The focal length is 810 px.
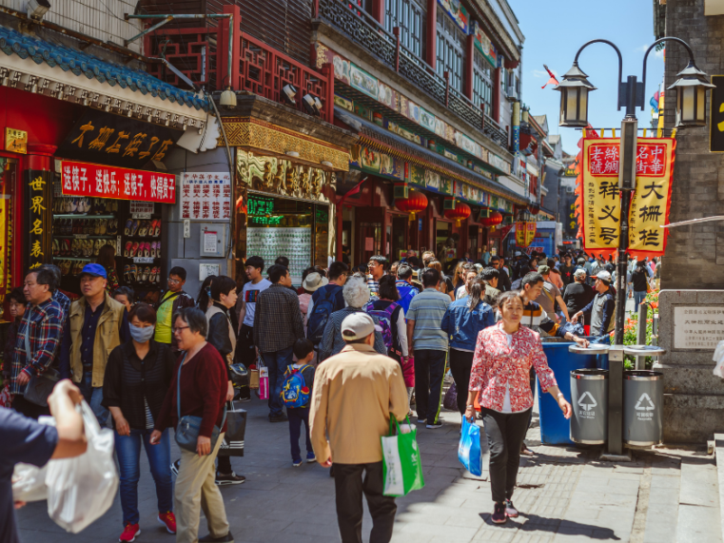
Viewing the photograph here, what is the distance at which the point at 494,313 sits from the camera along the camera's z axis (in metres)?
8.66

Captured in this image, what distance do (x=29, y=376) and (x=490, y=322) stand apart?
467 centimetres

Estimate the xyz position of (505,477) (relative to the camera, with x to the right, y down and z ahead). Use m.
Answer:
(1.10, 1.58, 6.14)

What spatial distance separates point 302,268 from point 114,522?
8838 millimetres

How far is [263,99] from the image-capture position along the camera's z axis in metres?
11.3

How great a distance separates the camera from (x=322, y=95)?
1441cm

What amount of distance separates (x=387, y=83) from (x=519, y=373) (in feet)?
47.0

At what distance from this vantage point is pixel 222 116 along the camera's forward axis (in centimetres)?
1134

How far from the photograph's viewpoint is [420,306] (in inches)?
368

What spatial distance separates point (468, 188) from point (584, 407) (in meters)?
17.5

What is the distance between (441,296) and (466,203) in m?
20.7

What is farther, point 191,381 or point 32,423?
point 191,381

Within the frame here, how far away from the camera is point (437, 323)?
30.5 ft

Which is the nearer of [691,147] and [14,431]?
[14,431]

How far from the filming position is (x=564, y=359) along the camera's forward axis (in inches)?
334

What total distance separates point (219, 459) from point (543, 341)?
3.81 metres

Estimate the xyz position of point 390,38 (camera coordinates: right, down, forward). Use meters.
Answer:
(0.71, -5.79, 20.08)

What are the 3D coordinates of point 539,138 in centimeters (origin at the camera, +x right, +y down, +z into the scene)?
(1116, -835, 5027)

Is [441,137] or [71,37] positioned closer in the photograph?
[71,37]

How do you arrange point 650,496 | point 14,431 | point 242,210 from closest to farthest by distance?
point 14,431, point 650,496, point 242,210

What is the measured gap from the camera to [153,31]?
11509 millimetres

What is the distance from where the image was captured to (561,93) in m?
9.31

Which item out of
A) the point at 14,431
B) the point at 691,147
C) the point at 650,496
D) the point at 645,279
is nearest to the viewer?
the point at 14,431
